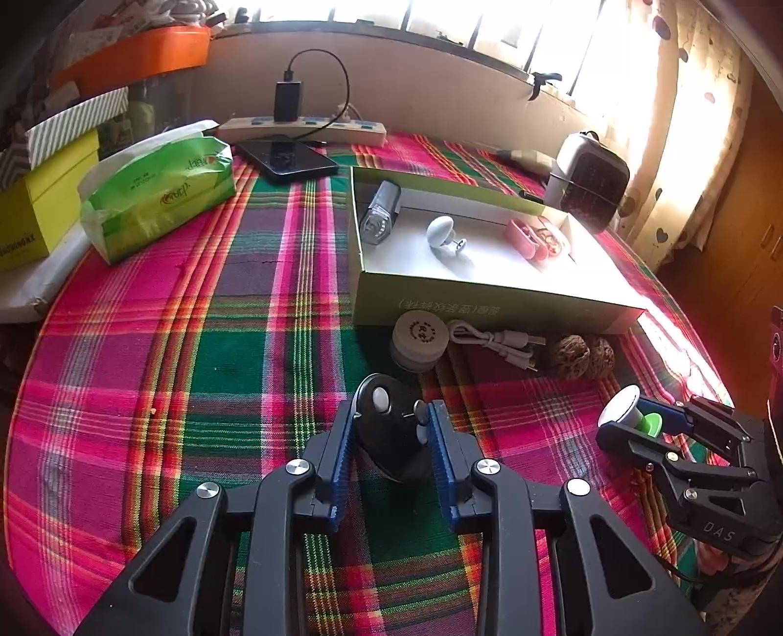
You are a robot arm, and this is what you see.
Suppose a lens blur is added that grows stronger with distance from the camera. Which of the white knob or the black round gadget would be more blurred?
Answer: the white knob
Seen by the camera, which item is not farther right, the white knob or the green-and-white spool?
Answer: the white knob
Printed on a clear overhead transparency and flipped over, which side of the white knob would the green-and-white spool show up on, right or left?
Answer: left
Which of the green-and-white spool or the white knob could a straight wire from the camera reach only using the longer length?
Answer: the white knob
